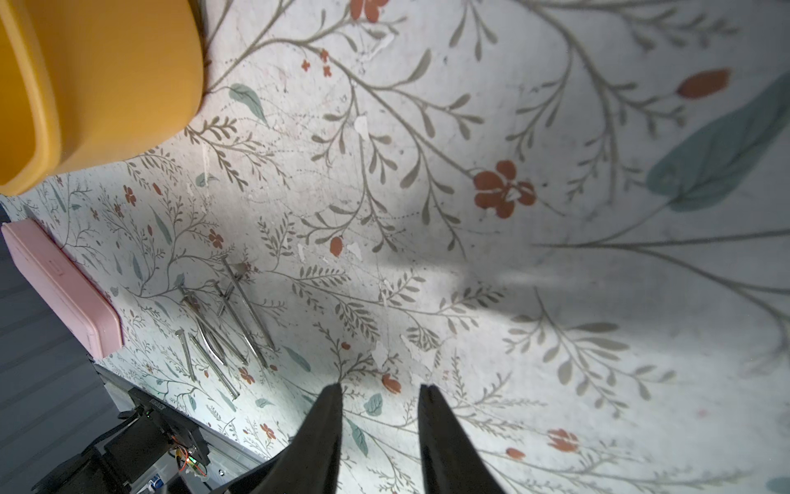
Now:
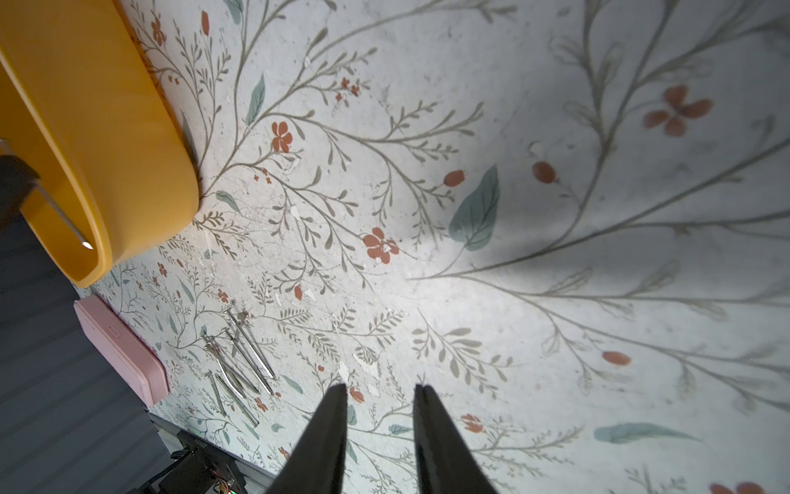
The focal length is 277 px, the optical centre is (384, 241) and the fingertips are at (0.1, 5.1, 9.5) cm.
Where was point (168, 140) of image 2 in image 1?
out of view
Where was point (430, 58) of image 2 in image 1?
out of view
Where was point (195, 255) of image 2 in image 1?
[181, 180]
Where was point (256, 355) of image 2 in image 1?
[251, 318]
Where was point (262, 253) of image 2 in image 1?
[290, 185]
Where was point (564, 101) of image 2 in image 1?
out of view
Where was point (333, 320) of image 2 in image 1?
[383, 288]
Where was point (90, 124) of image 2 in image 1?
out of view
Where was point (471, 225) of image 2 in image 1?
[700, 170]
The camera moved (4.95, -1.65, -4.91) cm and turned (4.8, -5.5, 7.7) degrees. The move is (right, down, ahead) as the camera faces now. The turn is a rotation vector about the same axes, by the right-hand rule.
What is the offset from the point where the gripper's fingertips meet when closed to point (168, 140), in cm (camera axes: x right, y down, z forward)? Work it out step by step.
Same point in image 1: out of view, so can't triangulate
Estimated depth ≈ 18.7 cm
Right of the camera ≈ -14.5 cm
Down from the camera ≈ -6.4 cm
From the fingertips = (right, down, depth) - fingertips = (-14.5, -6.4, 18.7) - (0.1, 5.1, 9.5) = (-14.6, -11.5, 9.2) cm
Between the fingers? no
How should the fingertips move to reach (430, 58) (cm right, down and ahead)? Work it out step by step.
Same point in image 1: out of view, so can't triangulate
Estimated depth ≈ 10.0 cm
Right of the camera ≈ 1.7 cm
Down from the camera ≈ -6.2 cm
From the fingertips = (right, down, depth) - fingertips = (1.7, -6.2, 10.0) - (0.1, 5.1, 9.5) = (1.6, -11.3, 0.5) cm
Between the fingers? no
